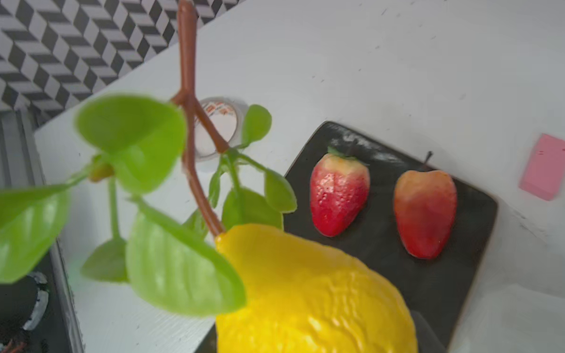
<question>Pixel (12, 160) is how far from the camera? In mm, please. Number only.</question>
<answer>473</answer>
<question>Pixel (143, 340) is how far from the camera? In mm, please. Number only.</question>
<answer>323</answer>
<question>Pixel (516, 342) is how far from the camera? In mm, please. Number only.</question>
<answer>256</answer>
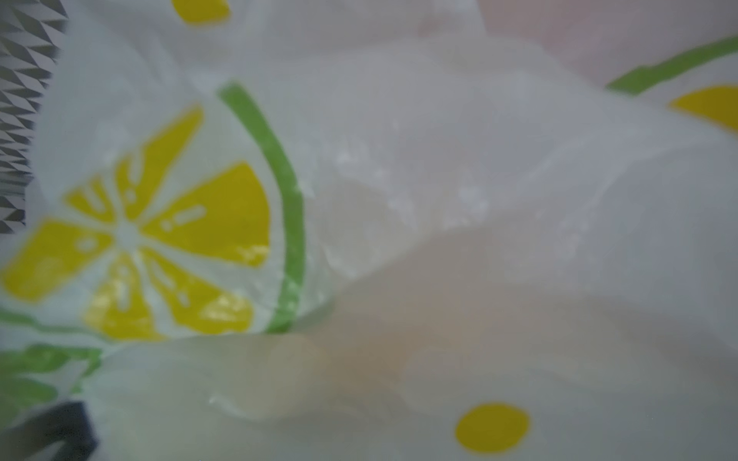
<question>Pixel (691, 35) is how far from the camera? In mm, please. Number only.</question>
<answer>118</answer>
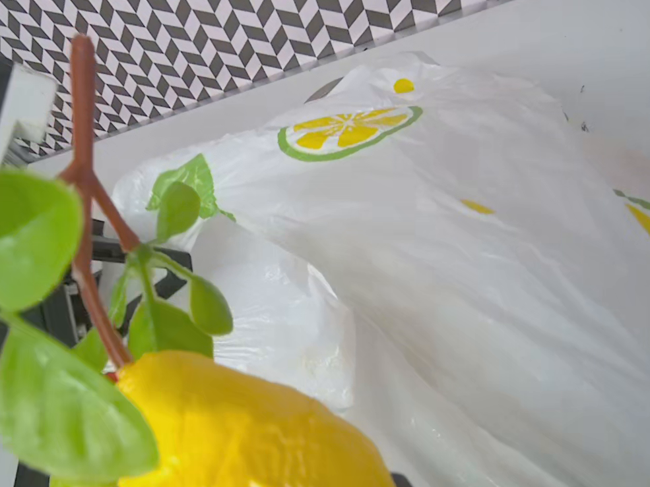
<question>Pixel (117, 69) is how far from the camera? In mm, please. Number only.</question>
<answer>583</answer>
